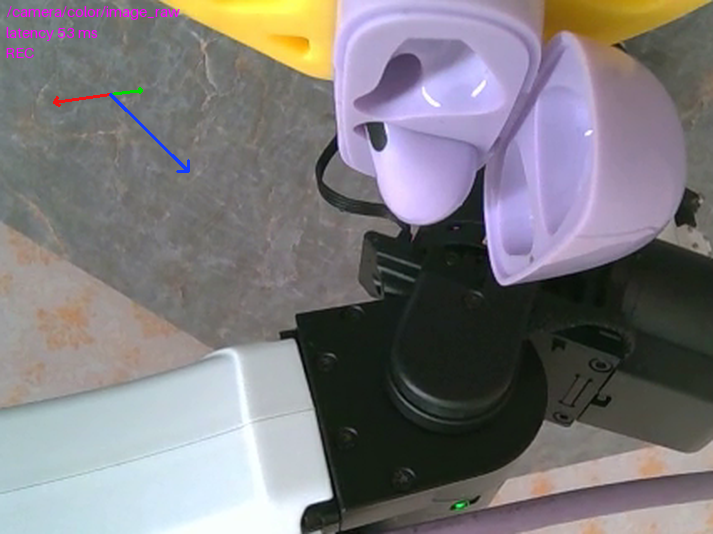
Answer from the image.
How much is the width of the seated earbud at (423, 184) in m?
0.012 metres
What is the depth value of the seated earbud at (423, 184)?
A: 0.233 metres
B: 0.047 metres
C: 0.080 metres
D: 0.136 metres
C
